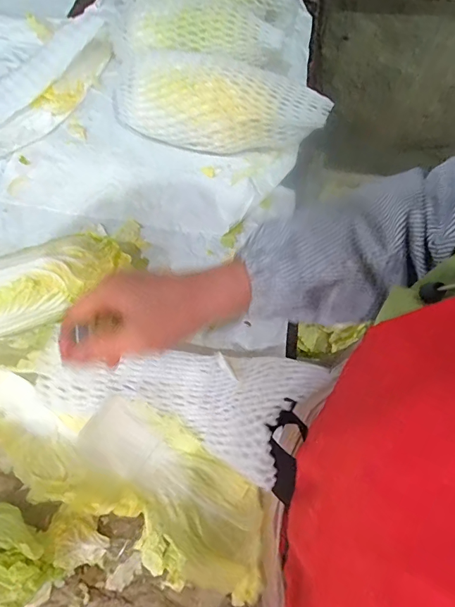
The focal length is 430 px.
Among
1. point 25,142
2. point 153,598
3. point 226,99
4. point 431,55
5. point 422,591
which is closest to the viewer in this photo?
point 422,591

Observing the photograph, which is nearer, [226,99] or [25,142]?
[226,99]

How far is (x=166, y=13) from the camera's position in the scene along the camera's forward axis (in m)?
0.602

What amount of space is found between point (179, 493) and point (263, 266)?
0.813ft

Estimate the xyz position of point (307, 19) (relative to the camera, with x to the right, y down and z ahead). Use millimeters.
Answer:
(133, -472, 709)

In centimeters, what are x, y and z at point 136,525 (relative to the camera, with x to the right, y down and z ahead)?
(-8.9, 21.8, 41.8)

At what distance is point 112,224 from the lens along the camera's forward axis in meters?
0.568

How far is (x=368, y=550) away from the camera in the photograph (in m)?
0.179

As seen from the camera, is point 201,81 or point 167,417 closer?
point 167,417

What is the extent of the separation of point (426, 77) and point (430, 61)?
0.053m

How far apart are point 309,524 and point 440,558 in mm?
112

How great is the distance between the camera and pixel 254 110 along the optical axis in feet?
1.778

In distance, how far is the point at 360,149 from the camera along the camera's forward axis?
1.292 metres

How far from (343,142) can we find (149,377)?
3.597ft

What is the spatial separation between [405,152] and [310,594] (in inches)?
52.77

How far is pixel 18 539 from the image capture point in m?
0.376

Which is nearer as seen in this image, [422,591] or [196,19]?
[422,591]

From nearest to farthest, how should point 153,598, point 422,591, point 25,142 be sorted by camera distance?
point 422,591, point 153,598, point 25,142

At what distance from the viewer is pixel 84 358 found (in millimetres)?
323

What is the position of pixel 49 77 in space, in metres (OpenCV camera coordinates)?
(-0.259, -0.329, 0.621)

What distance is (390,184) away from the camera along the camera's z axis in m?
0.338

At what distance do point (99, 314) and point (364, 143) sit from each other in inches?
46.40

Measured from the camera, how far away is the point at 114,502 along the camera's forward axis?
38.5 cm
